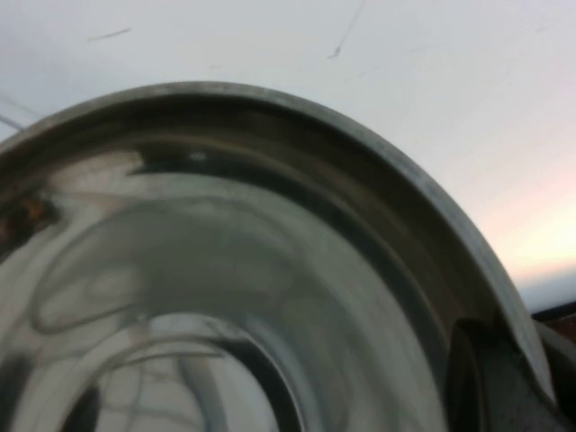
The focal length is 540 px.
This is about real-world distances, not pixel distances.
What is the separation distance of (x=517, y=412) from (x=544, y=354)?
0.02m

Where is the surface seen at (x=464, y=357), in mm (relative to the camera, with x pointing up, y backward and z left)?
(-25, -101, -33)

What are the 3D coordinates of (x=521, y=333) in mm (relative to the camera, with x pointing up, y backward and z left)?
(-21, -104, -45)

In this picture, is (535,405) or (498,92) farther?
(498,92)

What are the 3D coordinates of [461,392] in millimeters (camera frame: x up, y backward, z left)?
(-32, -103, -33)

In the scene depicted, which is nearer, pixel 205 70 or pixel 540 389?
pixel 540 389

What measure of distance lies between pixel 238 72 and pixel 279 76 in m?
0.03

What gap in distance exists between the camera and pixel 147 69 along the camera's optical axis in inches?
12.99

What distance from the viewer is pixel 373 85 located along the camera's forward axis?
0.36 meters

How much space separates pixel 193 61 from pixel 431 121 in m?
0.18

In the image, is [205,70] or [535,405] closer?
[535,405]

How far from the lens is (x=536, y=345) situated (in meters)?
0.10

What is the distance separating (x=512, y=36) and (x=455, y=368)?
288mm

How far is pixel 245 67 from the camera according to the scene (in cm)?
33.0

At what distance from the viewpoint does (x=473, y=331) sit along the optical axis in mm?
104

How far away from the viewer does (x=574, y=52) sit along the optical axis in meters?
0.35

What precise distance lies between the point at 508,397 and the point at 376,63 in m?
0.29

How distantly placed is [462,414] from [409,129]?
1.054 feet

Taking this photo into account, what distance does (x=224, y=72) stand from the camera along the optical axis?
33.0 cm

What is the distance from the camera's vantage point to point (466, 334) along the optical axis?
10.3cm

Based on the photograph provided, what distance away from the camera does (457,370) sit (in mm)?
108
